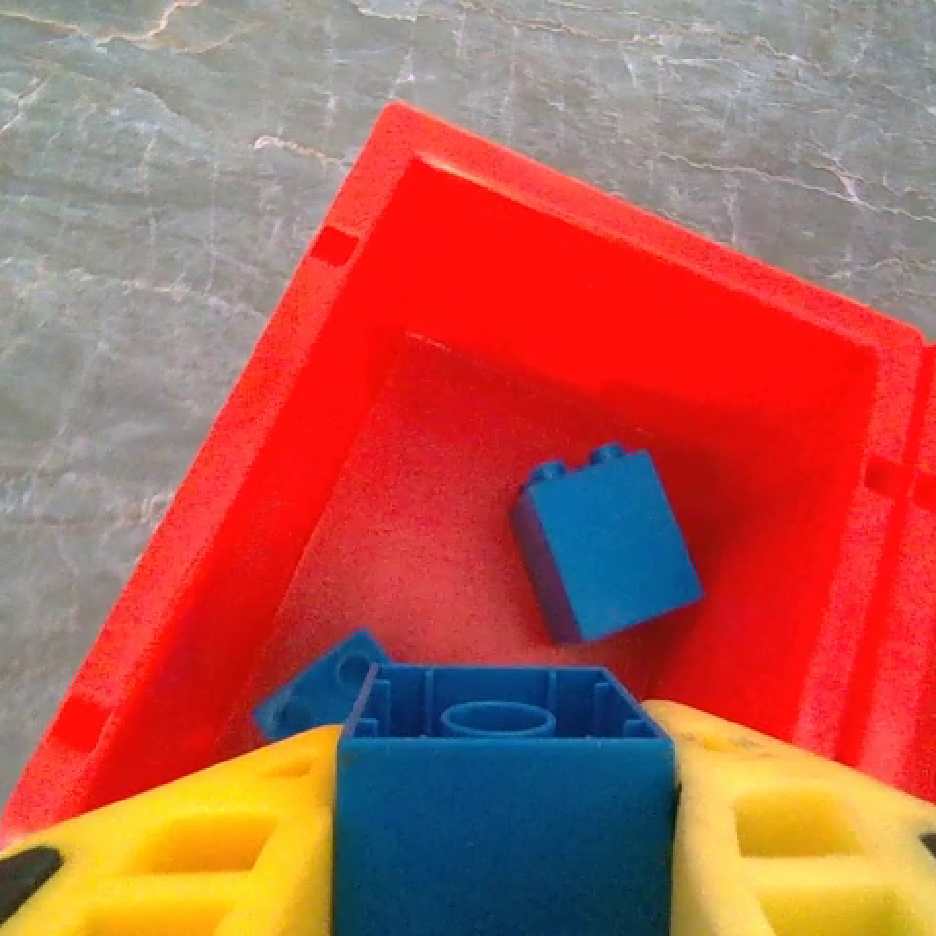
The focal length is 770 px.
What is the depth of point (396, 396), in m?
0.213
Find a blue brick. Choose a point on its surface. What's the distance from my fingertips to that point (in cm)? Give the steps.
Where the fingertips would meet: at (509, 753), depth ≈ 9.4 cm
Blue brick: at (506, 798), depth ≈ 7.3 cm
Forward = object depth − fingertip depth = 7.3 − 9.4 = -2.1 cm
Right of the fingertips ≈ -0.1 cm
Down from the fingertips ≈ -0.3 cm
Total distance = √(forward² + right² + down²) = √((-2.1)² + (-0.1)² + (-0.3)²) = 2.1 cm
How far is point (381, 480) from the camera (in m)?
0.207
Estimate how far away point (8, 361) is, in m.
0.203
